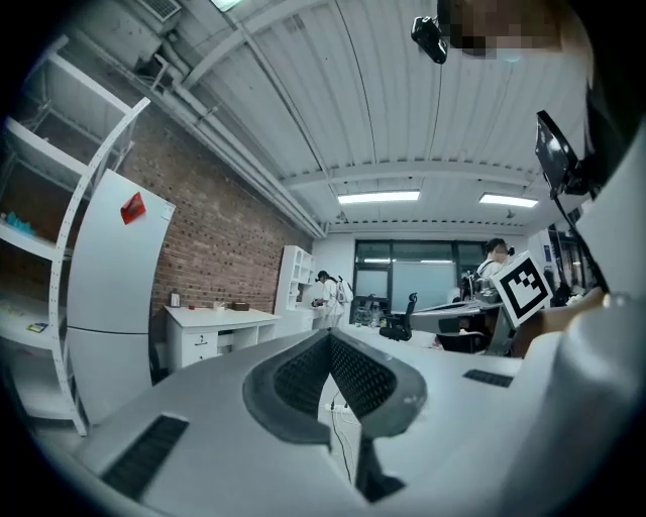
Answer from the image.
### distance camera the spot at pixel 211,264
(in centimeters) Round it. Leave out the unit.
153

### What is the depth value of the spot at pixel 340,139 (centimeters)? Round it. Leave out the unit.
159

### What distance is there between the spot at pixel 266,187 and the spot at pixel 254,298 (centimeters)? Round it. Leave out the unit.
168

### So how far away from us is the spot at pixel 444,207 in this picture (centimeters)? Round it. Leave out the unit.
247

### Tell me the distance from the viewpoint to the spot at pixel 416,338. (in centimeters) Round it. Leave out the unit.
263

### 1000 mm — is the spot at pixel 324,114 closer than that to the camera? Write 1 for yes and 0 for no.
0

